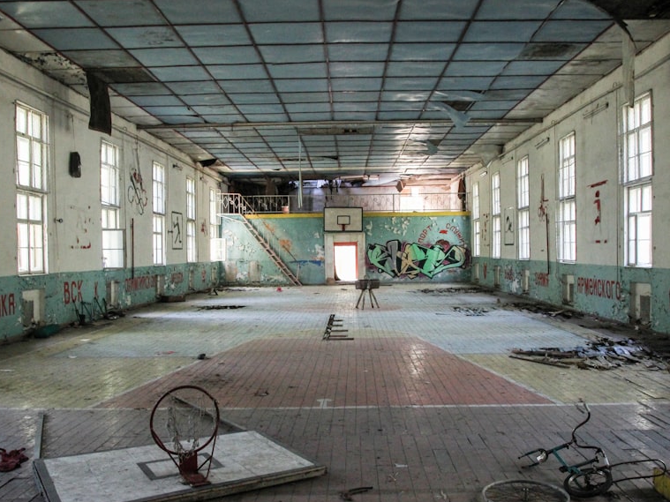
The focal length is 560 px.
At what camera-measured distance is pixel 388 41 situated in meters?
9.86

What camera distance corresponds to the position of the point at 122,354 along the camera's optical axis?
893 cm

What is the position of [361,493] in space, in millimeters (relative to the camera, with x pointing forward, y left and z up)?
(3603, -174, -1583)

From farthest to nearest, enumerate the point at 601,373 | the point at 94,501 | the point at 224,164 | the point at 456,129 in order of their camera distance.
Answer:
the point at 224,164
the point at 456,129
the point at 601,373
the point at 94,501

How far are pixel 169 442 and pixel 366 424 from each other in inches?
67.6

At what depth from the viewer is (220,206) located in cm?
2654

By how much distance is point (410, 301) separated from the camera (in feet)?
57.3

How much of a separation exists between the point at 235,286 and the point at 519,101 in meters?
16.0

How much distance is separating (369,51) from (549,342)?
241 inches

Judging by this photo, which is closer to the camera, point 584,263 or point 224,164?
point 584,263

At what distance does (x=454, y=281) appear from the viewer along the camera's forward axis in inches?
1057

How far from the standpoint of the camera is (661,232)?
9791 mm

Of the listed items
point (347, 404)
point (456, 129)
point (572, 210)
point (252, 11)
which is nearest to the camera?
point (347, 404)

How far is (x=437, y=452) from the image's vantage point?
14.2 ft

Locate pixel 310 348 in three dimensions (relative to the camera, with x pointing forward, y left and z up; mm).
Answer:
(9133, 401, -1607)

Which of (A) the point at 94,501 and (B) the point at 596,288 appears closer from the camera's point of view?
(A) the point at 94,501

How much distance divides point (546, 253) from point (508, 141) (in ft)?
17.4

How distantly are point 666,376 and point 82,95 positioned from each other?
12.7 meters

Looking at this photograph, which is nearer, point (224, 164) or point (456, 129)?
point (456, 129)

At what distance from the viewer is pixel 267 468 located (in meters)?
3.88

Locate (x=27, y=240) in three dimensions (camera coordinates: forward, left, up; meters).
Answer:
(11.14, 6.03, 0.20)

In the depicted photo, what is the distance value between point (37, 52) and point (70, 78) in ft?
4.71

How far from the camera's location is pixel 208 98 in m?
13.3
